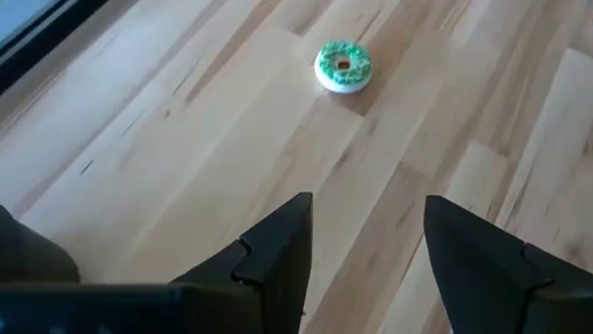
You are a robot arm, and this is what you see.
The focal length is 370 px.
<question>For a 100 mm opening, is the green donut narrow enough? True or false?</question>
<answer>true</answer>
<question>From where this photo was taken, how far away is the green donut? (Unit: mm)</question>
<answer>327</answer>
